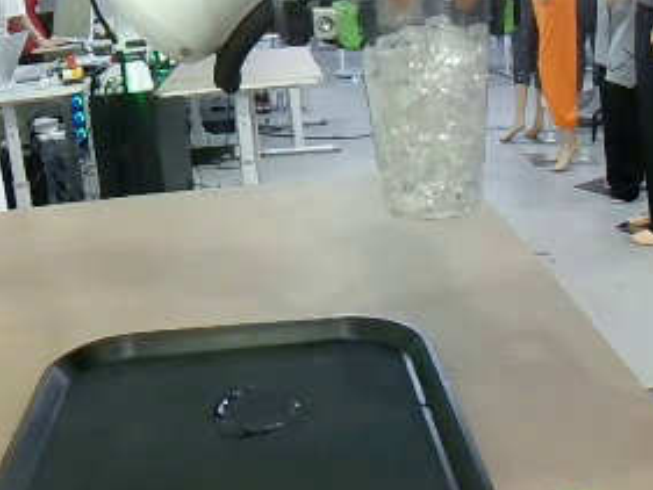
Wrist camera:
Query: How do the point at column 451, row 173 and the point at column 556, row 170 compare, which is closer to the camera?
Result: The point at column 451, row 173
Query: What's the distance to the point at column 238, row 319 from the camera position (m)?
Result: Around 0.63 meters
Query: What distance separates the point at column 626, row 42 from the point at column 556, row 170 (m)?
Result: Around 0.93 meters
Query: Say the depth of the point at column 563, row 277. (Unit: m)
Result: Around 3.09 meters
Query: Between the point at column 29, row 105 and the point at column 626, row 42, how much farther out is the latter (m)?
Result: Around 0.65 meters
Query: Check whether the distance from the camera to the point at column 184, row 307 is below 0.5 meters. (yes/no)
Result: No
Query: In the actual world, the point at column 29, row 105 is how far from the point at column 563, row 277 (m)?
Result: Around 2.10 meters
